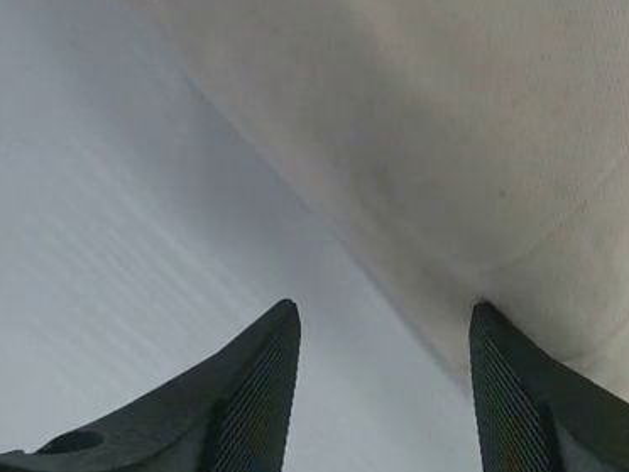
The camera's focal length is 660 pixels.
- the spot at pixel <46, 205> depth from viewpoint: 18.3 centimetres
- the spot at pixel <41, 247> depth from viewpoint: 18.9 centimetres
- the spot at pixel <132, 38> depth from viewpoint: 16.3 centimetres
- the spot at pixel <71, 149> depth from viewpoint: 17.6 centimetres
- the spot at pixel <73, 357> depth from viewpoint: 20.5 centimetres
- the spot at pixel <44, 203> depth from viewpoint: 18.3 centimetres
